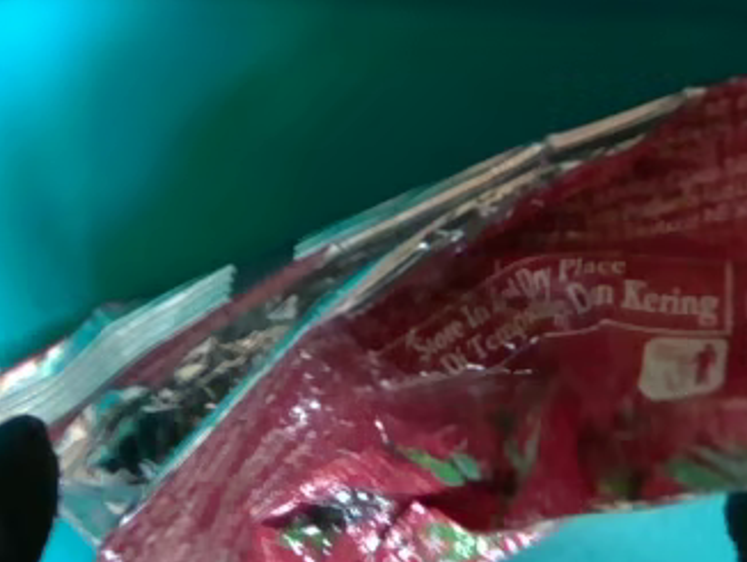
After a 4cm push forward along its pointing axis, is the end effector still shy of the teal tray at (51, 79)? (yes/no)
no
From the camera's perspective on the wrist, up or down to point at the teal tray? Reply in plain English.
Looks like up.
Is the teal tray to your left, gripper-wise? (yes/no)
yes
